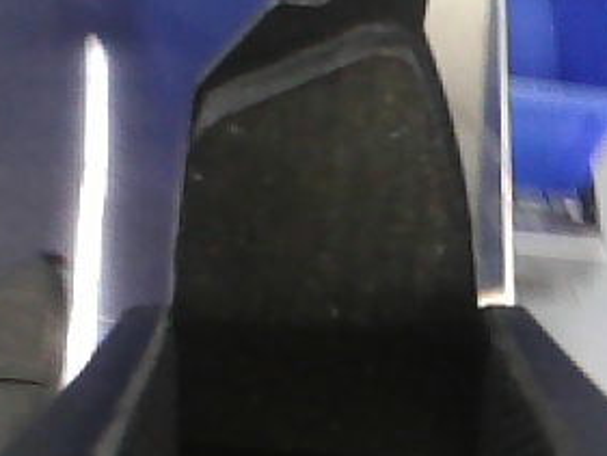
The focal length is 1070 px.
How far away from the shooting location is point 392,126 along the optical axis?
0.116 m

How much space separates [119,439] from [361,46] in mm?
51

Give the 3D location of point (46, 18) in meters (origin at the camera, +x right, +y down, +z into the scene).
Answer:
(-0.121, -0.099, 0.499)

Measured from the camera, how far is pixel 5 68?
48.4 centimetres

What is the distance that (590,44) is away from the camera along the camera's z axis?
116.1 centimetres

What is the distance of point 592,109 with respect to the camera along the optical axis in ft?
3.277

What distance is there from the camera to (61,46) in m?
0.489

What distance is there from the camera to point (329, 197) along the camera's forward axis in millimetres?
116

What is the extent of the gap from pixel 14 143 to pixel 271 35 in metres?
0.359

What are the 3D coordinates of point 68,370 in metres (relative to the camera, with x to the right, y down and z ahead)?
(-0.085, 0.051, 0.395)

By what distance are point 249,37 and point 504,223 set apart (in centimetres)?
30.7

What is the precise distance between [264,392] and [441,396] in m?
0.019

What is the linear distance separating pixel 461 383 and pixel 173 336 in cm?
3.1

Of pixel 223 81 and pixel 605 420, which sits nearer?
pixel 605 420

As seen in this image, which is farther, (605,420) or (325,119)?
(325,119)

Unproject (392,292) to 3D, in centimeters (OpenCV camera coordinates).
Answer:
(1.0, 0.7, 11.7)

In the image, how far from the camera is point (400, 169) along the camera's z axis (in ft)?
0.380

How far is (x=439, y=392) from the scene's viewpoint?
0.118 m

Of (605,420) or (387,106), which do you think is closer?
(605,420)

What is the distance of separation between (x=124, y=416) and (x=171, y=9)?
1.385 feet

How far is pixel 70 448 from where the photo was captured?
0.293 ft
